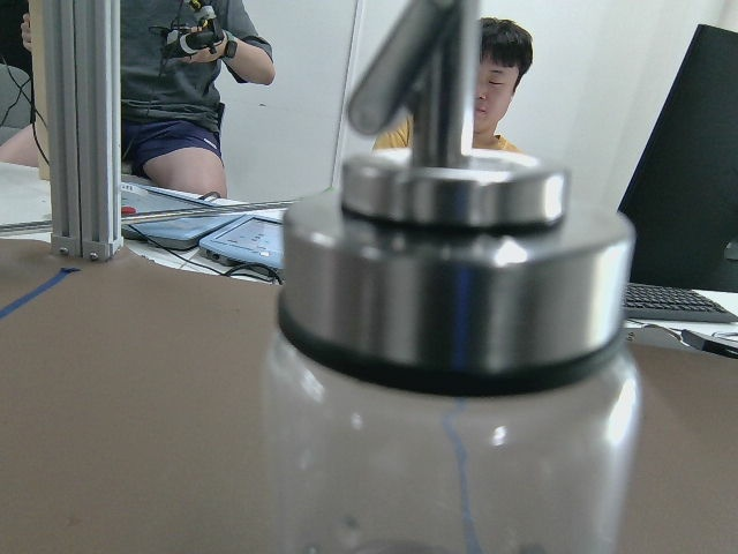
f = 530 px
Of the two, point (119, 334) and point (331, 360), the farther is point (119, 334).
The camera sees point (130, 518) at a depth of 29.2 cm.
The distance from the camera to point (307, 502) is 27.0 cm.
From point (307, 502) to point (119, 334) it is 27.4 cm.
